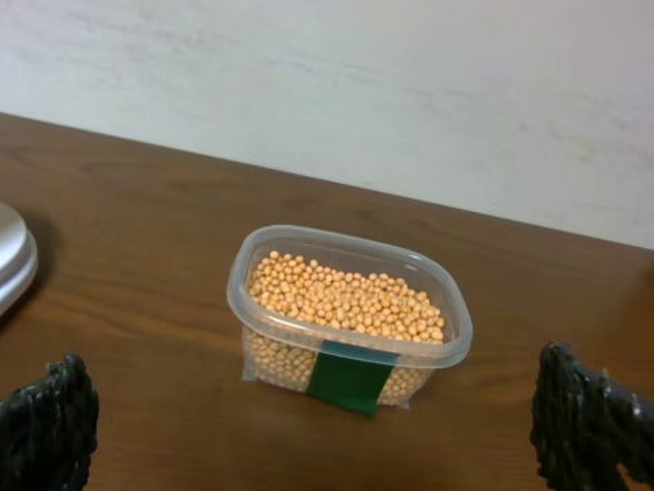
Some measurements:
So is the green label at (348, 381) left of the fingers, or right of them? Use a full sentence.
Relative to my fingers, the green label at (348, 381) is on my right.
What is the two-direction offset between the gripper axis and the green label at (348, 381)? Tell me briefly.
It's 1.0 in right and 4.8 in down.
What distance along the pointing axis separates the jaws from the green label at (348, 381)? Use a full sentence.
The approach-axis offset between the TCP and the green label at (348, 381) is 5.7 in.
